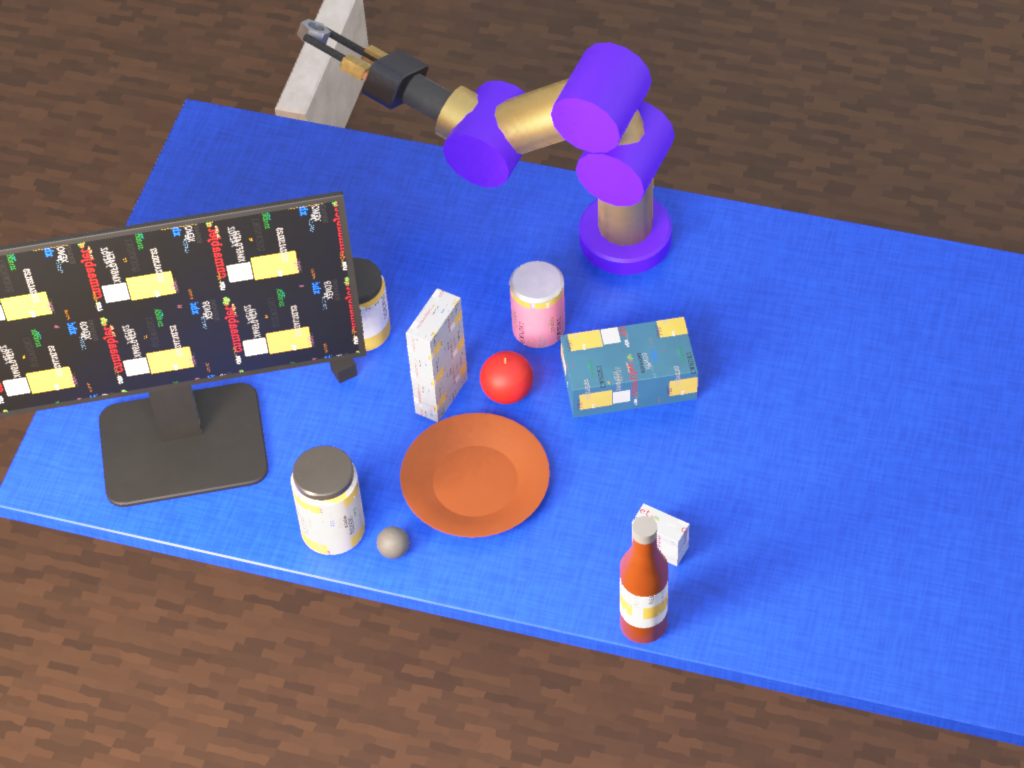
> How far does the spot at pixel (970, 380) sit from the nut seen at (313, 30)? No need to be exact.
That's roughly 1.0 m.
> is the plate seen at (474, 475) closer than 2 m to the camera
no
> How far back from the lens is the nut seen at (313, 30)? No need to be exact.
Roughly 3.4 m from the viewpoint.
